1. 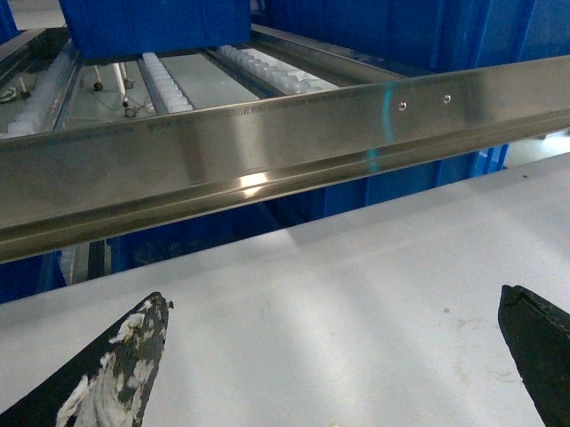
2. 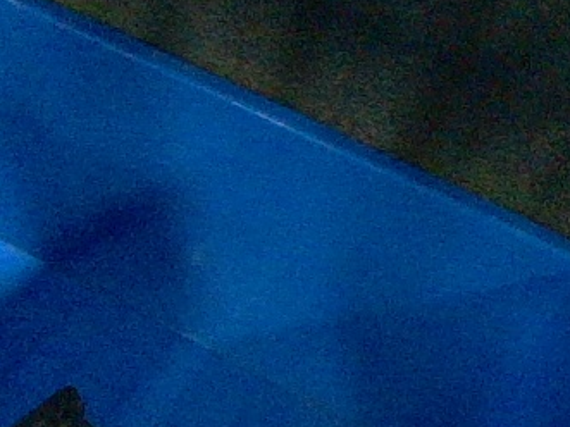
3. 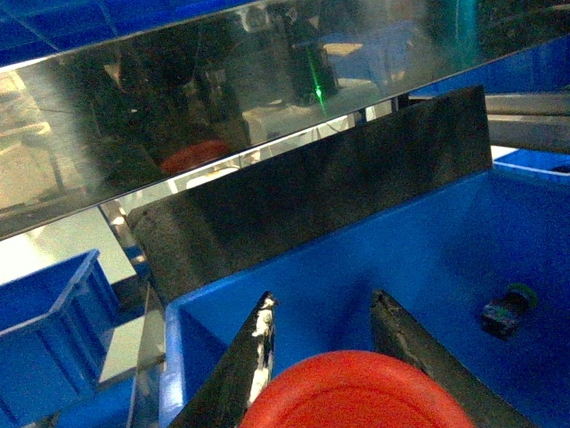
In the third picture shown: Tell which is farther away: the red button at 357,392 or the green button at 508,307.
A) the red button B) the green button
B

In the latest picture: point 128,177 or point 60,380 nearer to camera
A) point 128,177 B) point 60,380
A

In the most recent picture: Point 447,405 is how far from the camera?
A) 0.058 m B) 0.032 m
A

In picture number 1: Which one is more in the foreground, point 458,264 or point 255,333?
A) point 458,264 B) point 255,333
B

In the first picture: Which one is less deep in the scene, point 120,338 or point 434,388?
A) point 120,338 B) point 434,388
A

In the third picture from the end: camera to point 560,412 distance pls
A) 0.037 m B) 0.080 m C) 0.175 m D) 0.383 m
B

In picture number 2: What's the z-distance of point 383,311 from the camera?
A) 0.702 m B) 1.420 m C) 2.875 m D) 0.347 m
D

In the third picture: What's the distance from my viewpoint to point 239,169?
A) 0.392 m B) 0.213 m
A

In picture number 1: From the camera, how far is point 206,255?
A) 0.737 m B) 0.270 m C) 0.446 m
C

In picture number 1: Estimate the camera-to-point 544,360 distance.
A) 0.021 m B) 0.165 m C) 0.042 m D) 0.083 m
D

